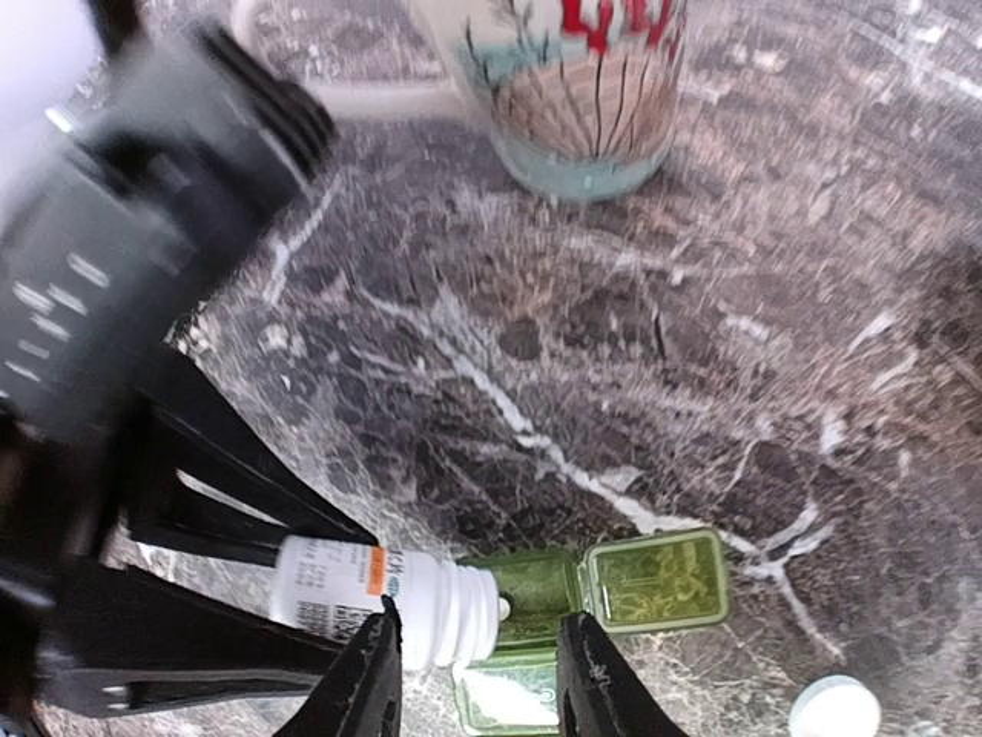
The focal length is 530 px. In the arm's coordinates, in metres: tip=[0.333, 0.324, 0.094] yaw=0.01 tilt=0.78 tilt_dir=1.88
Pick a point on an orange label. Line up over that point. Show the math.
Orange label: pixel (376, 576)
Spot straight below the gripper: (534, 596)
Offset right in the image ≈ -0.030 m
Offset up in the image ≈ 0.010 m
Image right, in the arm's axes = (cos(yaw), sin(yaw)) = (cos(0.01), sin(0.01)) = (1.000, 0.010)
Image up, in the arm's axes = (-sin(yaw), cos(yaw)) = (-0.010, 1.000)
Move = offset right × image right + offset up × image up = -0.030 × (1.000, 0.010) + 0.010 × (-0.010, 1.000) = (-0.030, 0.010) m
Goal = tip + move = (0.333, 0.324) + (-0.030, 0.010) = (0.303, 0.334) m
Length of the move = √((-0.030)² + 0.010²) = 0.032 m
Lined up to begin with (within 0.02 m)? 0.032 ≥ 0.02, so no
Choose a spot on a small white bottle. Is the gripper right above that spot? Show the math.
Small white bottle: pixel (329, 584)
Spot straight below the gripper: (534, 596)
Offset right in the image ≈ -0.038 m
Offset up in the image ≈ 0.007 m
Image right, in the arm's axes = (cos(yaw), sin(yaw)) = (cos(0.01), sin(0.01)) = (1.000, 0.010)
Image up, in the arm's axes = (-sin(yaw), cos(yaw)) = (-0.010, 1.000)
Move = offset right × image right + offset up × image up = -0.038 × (1.000, 0.010) + 0.007 × (-0.010, 1.000) = (-0.038, 0.007) m
Goal = tip + move = (0.333, 0.324) + (-0.038, 0.007) = (0.295, 0.331) m
Length of the move = √((-0.038)² + 0.007²) = 0.039 m
Lined up (within 0.02 m)? 0.039 ≥ 0.02, so no
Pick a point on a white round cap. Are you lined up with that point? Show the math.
White round cap: pixel (837, 707)
Spot straight below the gripper: (534, 596)
Offset right in the image ≈ 0.099 m
Offset up in the image ≈ -0.046 m
Image right, in the arm's axes = (cos(yaw), sin(yaw)) = (cos(0.01), sin(0.01)) = (1.000, 0.010)
Image up, in the arm's axes = (-sin(yaw), cos(yaw)) = (-0.010, 1.000)
Move = offset right × image right + offset up × image up = 0.099 × (1.000, 0.010) + (-0.046) × (-0.010, 1.000) = (0.099, -0.045) m
Goal = tip + move = (0.333, 0.324) + (0.099, -0.045) = (0.432, 0.279) m
Length of the move = √(0.099² + (-0.045)²) = 0.109 m
Lined up (within 0.02 m)? 0.109 ≥ 0.02, so no
